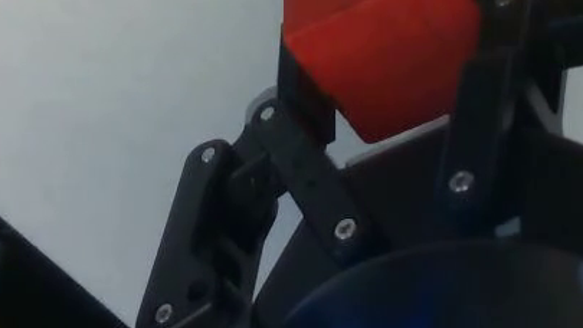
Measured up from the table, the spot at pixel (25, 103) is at zero centimetres.
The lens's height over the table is thirty-three centimetres.
